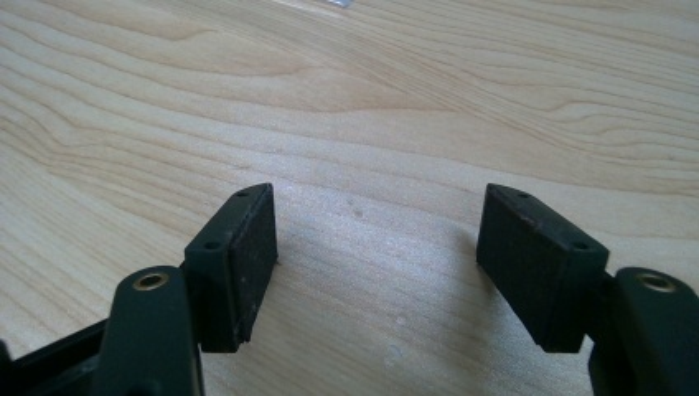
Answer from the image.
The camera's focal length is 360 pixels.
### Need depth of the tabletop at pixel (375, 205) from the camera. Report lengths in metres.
approximately 0.12 m

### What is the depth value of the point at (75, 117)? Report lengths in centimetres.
approximately 14 cm

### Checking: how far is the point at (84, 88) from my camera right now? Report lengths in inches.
approximately 6 in

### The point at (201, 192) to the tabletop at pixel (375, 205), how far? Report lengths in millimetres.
approximately 58 mm

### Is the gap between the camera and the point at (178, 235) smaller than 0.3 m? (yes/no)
yes

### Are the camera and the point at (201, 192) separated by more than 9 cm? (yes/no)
yes

